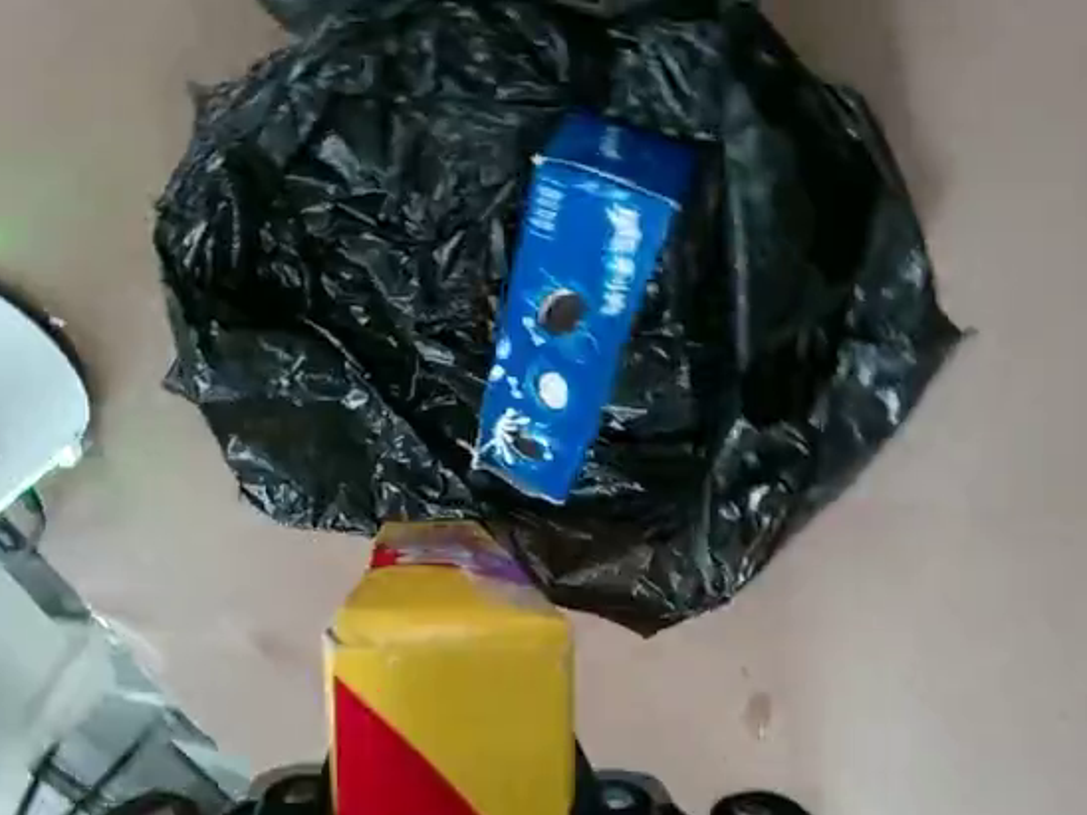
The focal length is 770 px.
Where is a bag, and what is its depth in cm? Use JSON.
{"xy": [342, 201], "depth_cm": 37.5}
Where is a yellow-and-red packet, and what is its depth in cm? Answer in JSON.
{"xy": [449, 653], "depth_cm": 9.7}
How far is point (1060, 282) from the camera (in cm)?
31.0
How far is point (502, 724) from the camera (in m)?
0.099
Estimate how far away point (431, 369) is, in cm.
43.5
